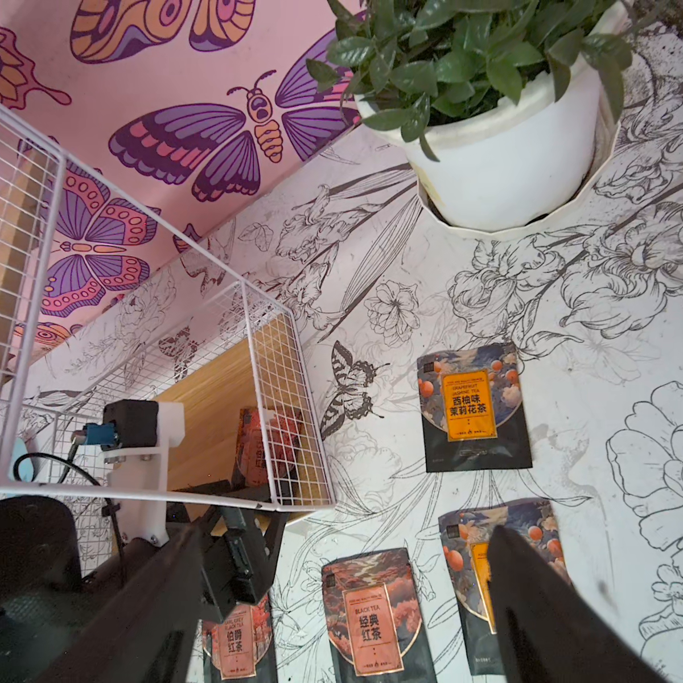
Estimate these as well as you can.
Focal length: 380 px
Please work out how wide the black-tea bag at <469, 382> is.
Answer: Just about 3.0 inches.
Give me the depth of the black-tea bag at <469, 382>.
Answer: Approximately 11.9 inches.
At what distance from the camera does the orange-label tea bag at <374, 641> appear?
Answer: Estimated at 11.2 inches.
